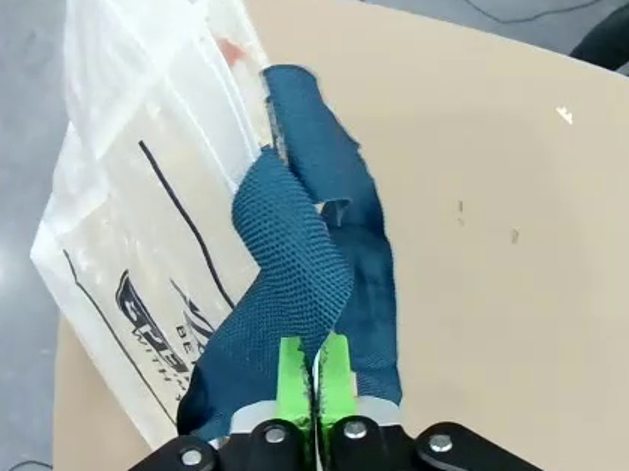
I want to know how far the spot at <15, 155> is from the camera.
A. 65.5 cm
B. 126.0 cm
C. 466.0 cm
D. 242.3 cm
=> B
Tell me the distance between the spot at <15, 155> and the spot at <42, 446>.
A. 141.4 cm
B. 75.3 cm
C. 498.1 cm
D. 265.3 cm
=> B
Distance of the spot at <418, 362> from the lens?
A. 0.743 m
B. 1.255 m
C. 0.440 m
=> C
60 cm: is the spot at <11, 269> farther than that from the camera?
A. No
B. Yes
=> B
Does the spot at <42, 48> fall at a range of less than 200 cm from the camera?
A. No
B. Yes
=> B
